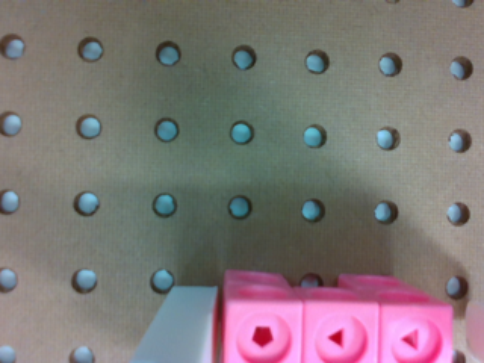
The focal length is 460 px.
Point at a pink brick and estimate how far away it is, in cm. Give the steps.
Pixel: (341, 322)
Edge pixels: (303, 325), (377, 325)
Apparent size = 377 - 303 = 74 px
Real size ~ 1.9 cm
Distance = focal length * real size / apparent size = 460 * 1.9 / 74 = 11.8 cm
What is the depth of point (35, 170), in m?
0.15
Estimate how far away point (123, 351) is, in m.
0.15
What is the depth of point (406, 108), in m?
0.16
